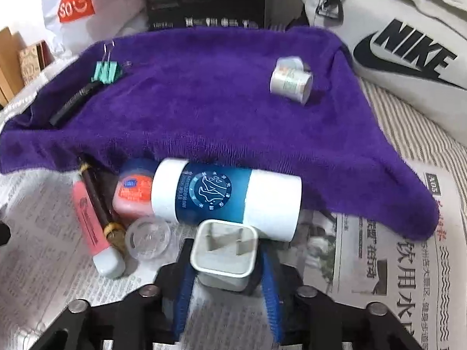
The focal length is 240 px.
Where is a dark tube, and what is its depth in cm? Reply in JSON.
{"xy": [100, 201], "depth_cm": 12.6}
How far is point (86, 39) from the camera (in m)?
0.31
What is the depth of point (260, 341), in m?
0.10
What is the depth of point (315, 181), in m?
0.12
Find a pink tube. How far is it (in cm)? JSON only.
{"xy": [93, 226], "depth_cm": 12.6}
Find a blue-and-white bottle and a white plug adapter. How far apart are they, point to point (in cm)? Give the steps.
Blue-and-white bottle: at (226, 196), depth ~ 11.1 cm
White plug adapter: at (224, 259), depth ~ 9.6 cm
Difference across the image ~ 2.6 cm
Depth difference = 11.1 - 9.6 = 1.5 cm
Distance = sqrt(difference across the image**2 + depth difference**2) = sqrt(2.6**2 + 1.5**2) = 3.0 cm
